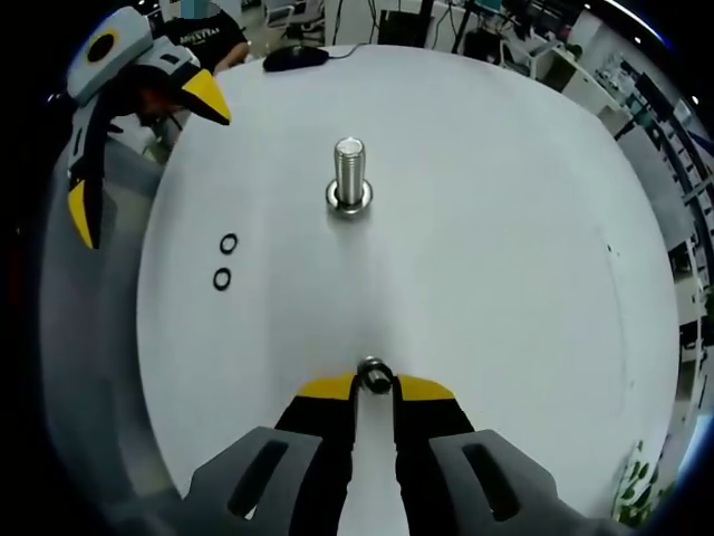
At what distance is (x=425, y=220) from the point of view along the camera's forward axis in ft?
0.606

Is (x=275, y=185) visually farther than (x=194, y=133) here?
No

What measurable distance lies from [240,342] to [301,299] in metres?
0.057

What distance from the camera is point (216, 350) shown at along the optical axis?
147mm

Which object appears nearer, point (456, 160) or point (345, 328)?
point (345, 328)

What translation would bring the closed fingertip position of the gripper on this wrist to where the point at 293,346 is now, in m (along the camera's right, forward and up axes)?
(-0.053, 0.027, 0.011)

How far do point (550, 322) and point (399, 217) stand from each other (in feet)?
0.555

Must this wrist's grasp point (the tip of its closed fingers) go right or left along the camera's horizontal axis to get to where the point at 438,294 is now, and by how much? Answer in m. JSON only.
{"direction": "right", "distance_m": 0.050}

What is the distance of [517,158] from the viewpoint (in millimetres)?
221

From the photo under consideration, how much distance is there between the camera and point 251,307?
15.8 centimetres

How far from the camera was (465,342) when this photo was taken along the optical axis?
159 mm

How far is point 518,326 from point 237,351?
221 mm

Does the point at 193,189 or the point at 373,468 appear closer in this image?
the point at 373,468

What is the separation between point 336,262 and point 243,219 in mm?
90

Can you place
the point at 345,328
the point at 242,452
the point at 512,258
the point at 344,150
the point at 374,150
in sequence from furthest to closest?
the point at 374,150
the point at 512,258
the point at 345,328
the point at 344,150
the point at 242,452

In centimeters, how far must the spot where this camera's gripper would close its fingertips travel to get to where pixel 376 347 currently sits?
3.2

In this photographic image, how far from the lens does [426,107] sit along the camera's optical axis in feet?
0.763

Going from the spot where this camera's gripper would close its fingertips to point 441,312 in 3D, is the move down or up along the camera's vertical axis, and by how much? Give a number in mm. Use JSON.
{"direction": "up", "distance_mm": 34}

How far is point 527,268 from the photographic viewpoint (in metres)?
0.179

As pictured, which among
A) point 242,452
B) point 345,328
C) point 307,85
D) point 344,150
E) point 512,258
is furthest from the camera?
point 307,85

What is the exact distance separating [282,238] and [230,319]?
0.075 m

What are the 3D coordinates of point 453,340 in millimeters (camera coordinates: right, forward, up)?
(64, 159, -48)

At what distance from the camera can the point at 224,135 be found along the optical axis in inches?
8.23

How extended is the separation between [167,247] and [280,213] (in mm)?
124

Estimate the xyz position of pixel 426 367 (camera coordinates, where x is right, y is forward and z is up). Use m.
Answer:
(0.043, 0.153, -0.066)

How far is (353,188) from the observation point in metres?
0.151

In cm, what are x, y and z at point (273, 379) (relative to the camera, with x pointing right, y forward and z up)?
(-6.4, 14.5, -7.4)
